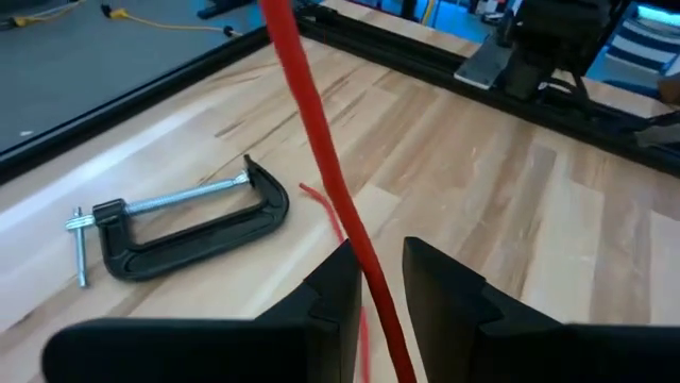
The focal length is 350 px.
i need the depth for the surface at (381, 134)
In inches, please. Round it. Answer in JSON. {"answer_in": 16}
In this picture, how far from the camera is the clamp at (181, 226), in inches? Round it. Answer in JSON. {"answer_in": 12}
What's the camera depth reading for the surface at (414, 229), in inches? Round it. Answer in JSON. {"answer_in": 13}
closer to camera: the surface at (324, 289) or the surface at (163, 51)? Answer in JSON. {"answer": "surface at (324, 289)"}
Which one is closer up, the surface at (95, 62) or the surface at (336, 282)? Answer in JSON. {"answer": "surface at (336, 282)"}
